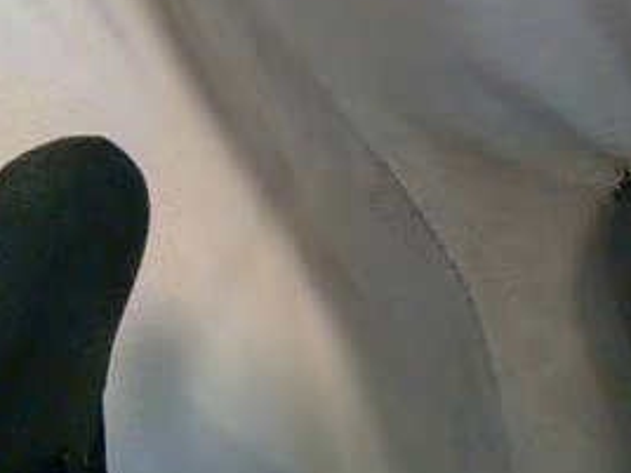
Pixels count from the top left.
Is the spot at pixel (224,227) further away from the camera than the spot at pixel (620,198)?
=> Yes
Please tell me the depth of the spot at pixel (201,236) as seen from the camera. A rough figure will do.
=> Approx. 23 centimetres
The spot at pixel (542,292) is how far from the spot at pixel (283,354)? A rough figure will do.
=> Approx. 13 centimetres
